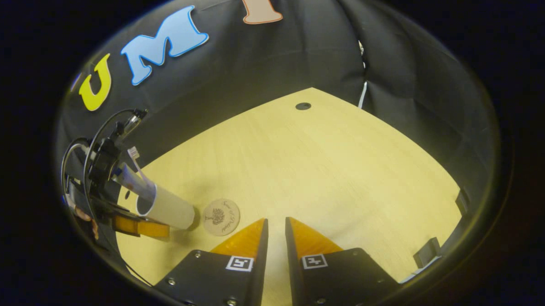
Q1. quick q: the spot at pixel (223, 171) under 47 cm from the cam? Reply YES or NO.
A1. YES

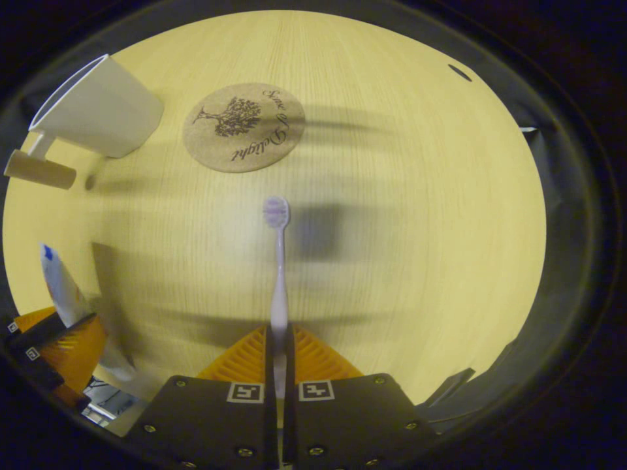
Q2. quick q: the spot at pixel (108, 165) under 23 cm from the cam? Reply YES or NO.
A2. YES

